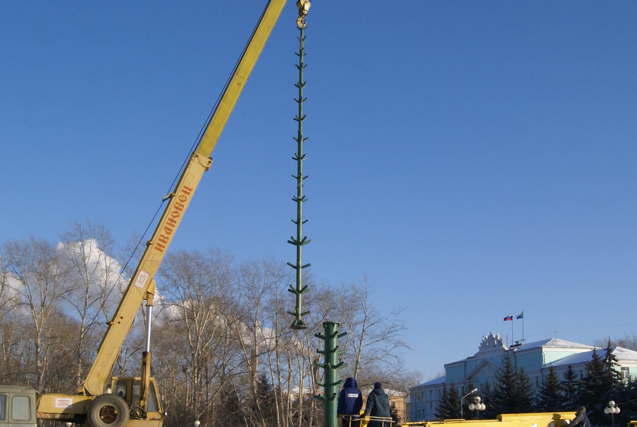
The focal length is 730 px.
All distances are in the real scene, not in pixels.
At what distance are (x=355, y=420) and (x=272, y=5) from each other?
1233cm

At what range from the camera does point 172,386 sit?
49.6 meters

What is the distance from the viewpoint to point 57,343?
46.9 m

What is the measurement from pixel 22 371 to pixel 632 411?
4106cm

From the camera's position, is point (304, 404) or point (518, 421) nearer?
point (518, 421)

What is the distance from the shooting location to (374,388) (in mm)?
14640

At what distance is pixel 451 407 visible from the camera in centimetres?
6536

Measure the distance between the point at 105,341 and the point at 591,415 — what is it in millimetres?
42113

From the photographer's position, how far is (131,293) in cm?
1889

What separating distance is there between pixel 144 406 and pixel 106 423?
101cm

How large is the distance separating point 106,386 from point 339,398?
259 inches

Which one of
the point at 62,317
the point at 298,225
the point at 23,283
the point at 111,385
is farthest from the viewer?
the point at 62,317

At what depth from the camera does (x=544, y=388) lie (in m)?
59.6

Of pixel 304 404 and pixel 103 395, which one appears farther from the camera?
pixel 304 404

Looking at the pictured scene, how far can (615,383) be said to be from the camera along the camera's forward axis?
50746mm

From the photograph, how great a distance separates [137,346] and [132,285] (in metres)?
29.9

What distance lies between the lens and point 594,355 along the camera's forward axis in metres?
52.0

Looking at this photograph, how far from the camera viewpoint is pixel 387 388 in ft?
157

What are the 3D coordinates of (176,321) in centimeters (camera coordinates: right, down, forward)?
(-1020, 776, 5173)

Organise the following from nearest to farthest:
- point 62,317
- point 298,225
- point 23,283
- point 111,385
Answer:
point 298,225
point 111,385
point 23,283
point 62,317

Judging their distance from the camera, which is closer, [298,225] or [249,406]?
[298,225]

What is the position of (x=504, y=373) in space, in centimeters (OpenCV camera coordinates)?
(1577, 1361, 6168)

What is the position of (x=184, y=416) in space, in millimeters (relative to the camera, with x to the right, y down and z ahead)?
(-8913, 13540, 47800)
